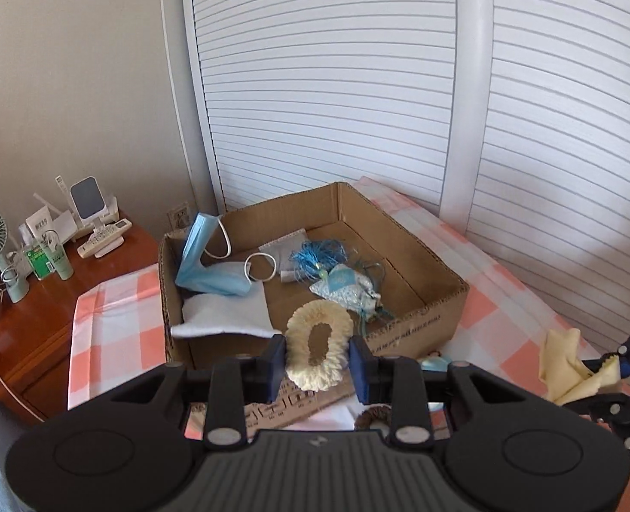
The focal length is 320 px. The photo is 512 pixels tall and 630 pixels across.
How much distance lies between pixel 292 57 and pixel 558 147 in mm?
496

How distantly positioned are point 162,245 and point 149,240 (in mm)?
290

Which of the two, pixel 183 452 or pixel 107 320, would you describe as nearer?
pixel 183 452

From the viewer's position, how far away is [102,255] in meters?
0.548

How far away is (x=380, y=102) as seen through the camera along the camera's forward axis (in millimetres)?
489

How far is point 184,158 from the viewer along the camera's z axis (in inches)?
35.44

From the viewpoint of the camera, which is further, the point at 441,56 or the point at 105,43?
the point at 105,43

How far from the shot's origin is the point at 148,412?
61 mm

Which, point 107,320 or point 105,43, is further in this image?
point 105,43

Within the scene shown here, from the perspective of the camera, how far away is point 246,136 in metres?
0.766

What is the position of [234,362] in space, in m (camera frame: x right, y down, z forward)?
(-0.025, 0.033, 0.094)

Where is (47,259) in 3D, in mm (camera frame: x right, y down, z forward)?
(-557, 2, 494)

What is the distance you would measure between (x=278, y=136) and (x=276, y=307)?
0.492m

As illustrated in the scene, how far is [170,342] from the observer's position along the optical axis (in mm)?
232

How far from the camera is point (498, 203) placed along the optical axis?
1.333 feet

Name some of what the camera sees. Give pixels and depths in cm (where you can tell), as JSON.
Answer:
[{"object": "box", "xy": [425, 317], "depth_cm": 23.4}, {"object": "patterned pouch", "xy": [346, 289], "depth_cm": 31.0}, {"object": "white cloth", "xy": [227, 313], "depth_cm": 29.6}, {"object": "cream ring", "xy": [318, 350]}, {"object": "blue mask", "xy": [218, 277], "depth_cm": 34.4}, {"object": "blue tassel", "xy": [318, 257], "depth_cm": 35.1}]

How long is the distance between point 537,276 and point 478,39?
1.166 ft

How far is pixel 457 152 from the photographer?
0.410 metres
